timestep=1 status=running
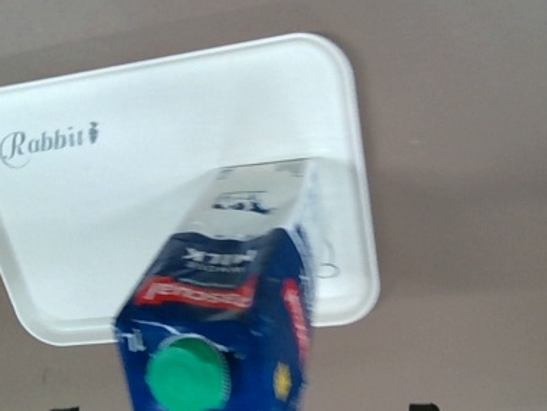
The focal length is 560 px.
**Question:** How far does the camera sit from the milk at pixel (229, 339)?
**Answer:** Roughly 22.2 centimeters.

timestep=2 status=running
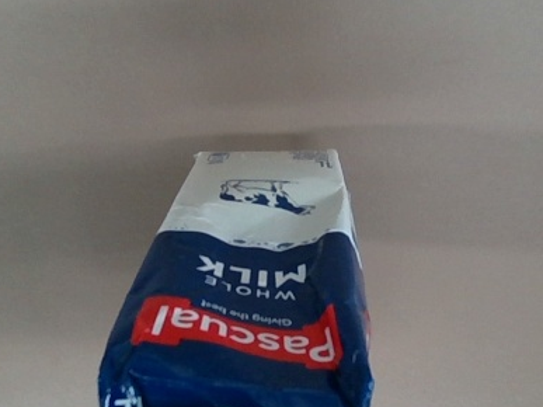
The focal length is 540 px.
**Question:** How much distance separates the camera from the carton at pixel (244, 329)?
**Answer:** 12.6 centimeters.

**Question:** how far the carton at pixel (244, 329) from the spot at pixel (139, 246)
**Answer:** approx 28.2 centimeters

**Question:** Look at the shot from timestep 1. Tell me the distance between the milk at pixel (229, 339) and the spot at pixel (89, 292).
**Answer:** Around 27.8 centimeters, point to point.

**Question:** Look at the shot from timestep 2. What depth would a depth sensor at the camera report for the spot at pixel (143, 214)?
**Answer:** It's 38.1 centimeters away.

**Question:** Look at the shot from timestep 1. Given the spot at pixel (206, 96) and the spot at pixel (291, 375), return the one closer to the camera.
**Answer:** the spot at pixel (291, 375)

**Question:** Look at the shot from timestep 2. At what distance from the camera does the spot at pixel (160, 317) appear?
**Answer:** The camera is 12.7 centimeters from the spot at pixel (160, 317).

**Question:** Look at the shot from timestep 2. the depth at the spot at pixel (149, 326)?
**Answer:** That's 12.3 centimeters.

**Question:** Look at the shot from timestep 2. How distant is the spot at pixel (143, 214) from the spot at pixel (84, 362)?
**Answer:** Roughly 15.9 centimeters.

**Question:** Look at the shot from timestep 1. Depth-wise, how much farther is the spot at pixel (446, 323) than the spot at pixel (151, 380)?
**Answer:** The spot at pixel (446, 323) is farther by 20.8 centimeters.

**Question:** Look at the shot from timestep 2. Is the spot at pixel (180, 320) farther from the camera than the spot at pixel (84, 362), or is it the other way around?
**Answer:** That's the spot at pixel (84, 362).

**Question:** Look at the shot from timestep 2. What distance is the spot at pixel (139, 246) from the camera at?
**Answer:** Roughly 39.3 centimeters from the viewpoint.

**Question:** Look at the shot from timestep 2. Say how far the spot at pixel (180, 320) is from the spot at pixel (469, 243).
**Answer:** Somewhere around 28.1 centimeters.

